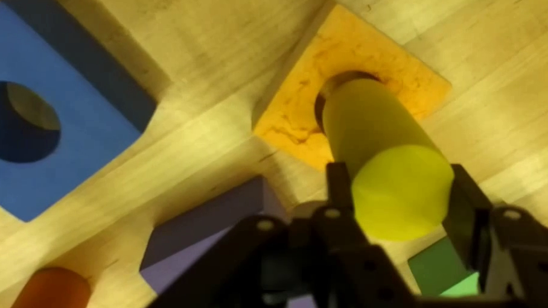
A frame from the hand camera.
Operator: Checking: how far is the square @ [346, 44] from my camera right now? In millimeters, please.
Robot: approximately 201 millimeters
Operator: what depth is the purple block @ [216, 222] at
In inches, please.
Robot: approximately 9.4 inches
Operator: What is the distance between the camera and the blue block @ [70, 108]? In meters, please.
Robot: approximately 0.196 meters
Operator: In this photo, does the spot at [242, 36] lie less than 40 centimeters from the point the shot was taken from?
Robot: yes
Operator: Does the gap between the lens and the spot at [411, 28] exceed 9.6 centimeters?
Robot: yes
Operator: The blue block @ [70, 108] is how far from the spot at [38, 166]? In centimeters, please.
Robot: approximately 3.3 centimeters
